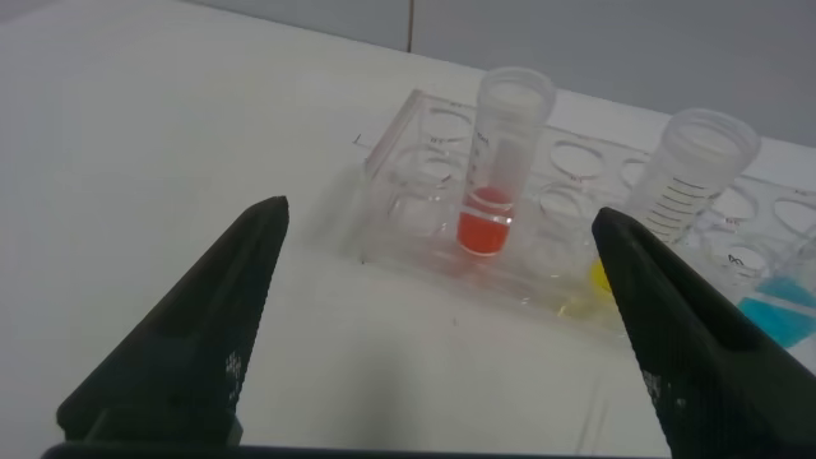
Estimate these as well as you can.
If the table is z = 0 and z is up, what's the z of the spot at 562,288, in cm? 0.0
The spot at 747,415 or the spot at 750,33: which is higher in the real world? spot at 747,415
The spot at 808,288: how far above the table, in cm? 5.6
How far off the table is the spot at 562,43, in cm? 4.2
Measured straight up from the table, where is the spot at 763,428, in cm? 14.1
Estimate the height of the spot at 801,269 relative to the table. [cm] 6.7
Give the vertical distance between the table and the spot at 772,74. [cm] 5.2
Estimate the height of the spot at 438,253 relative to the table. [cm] 0.0
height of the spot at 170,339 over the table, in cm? 13.4
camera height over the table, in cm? 20.5
